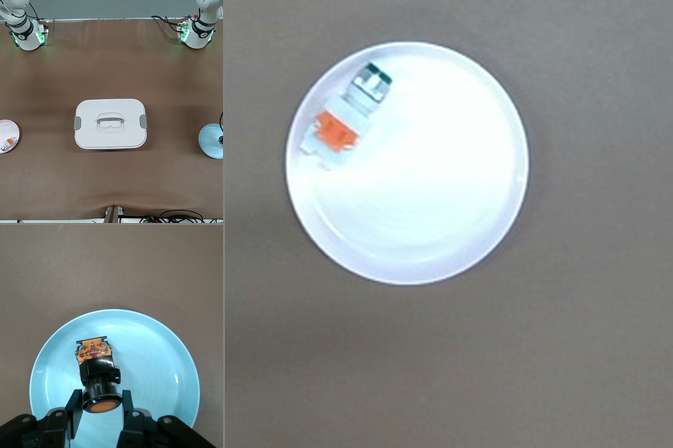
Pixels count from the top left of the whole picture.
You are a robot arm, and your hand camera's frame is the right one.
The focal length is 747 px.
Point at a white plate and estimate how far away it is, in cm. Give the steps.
Position in the image: (435, 210)
Edges: (285, 164), (529, 164)
Span in pixels = 529 − 285 = 244 px
Physical span ≈ 18.6 cm
Depth = focal length × physical span / span in pixels = 747 × 18.6 / 244 = 56.9 cm
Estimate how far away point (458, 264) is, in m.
0.583
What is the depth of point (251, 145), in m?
0.585
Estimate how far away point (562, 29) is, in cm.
55.8
